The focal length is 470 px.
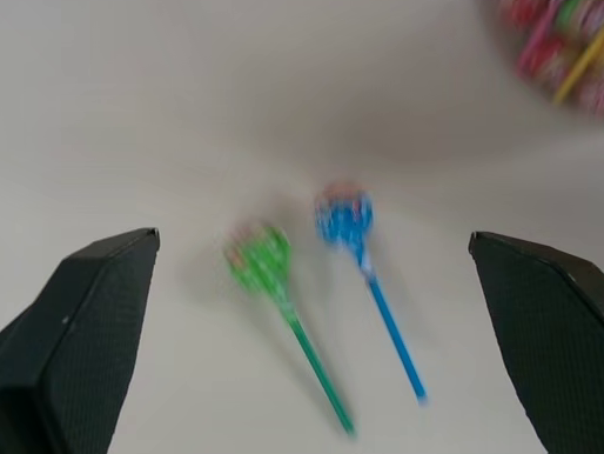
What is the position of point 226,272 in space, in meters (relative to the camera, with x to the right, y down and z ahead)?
(-0.031, 0.018, 0.186)

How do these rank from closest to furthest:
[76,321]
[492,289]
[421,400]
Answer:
[76,321]
[492,289]
[421,400]

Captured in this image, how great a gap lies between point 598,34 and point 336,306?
183 millimetres

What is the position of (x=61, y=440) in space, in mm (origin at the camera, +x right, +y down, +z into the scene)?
(-32, 28, 61)

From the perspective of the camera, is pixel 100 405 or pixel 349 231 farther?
pixel 349 231

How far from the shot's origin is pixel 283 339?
180 mm

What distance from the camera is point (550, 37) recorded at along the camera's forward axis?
23.8cm

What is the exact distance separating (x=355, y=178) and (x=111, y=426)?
151 mm

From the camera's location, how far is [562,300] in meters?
0.074

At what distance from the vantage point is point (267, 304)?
0.184 metres

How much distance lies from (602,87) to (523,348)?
21.0 centimetres

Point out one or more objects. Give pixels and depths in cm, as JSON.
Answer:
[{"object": "green-stick lollipop", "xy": [263, 261], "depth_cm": 18.6}, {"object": "blue-stick lollipop", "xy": [346, 217], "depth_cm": 19.4}]

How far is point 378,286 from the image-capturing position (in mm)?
189

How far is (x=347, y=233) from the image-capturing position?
0.633ft

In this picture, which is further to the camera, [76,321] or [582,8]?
[582,8]

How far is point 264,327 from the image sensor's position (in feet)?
0.593

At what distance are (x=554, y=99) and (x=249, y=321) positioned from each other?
0.190 meters

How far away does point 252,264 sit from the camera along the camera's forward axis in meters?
0.186
